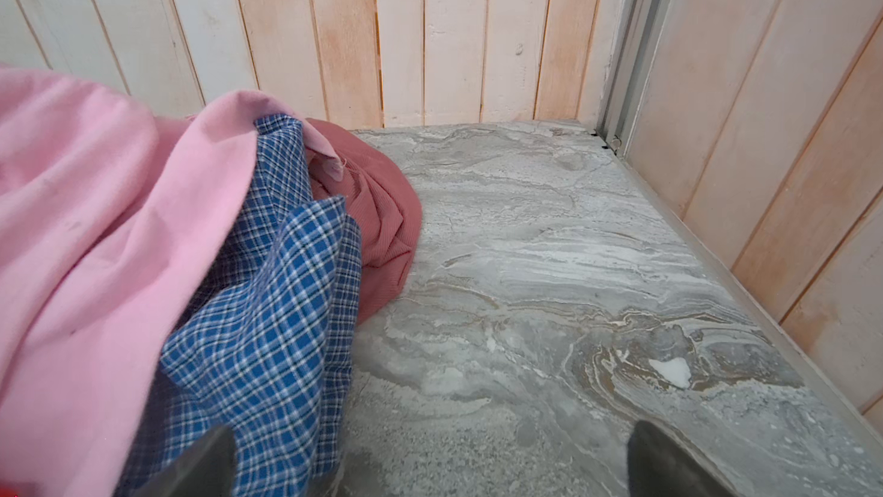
Q: Robot self-check: advance 13 cm in gripper direction; still short of the pink garment located at 58,203? (Y/N)
A: N
Q: Which do the jaws come closer to, the blue checked cloth located at 255,355 or the red cloth located at 383,203?
A: blue checked cloth
Q: How far left or right of the fingertips is the pink garment located at 58,203? (Unit: cm) Roughly is fine.
A: left: 16
Q: Given the wrist camera frame, should the end effector be moved up or down to point directly at the pink garment located at 58,203?
A: up
